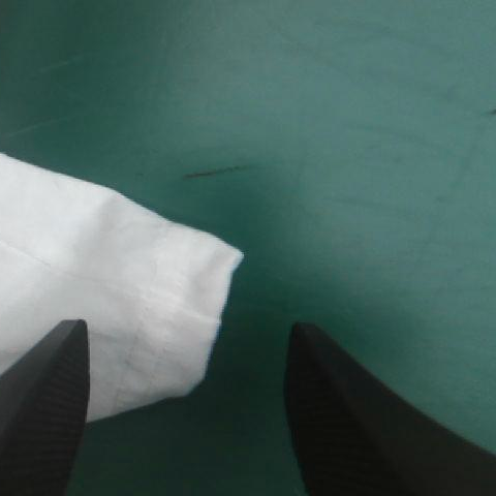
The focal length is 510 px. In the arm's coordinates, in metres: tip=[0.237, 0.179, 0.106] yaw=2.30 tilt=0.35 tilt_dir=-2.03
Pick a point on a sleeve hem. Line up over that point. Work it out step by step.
Sleeve hem: at (183, 300)
Spot straight below the gripper: (193, 343)
Gap right in the image ≈ -0.003 m
Gap up in the image ≈ 0.012 m
Image right, in the arm's axes = (cos(yaw), sin(yaw)) = (cos(2.30), sin(2.30)) = (-0.666, 0.746)
Image up, in the arm's axes = (-sin(yaw), cos(yaw)) = (-0.746, -0.666)
Move = gap right * image right + gap up * image up = -0.003 * (-0.666, 0.746) + 0.012 * (-0.746, -0.666) = (-0.007, -0.010) m
Target = tip + move = (0.237, 0.179) + (-0.007, -0.010) = (0.230, 0.169) m
Distance to move = sqrt((-0.007)^2 + (-0.010)^2) = 0.012 m
Lined up already (within 0.02 m)? 0.012 < 0.02, so yes
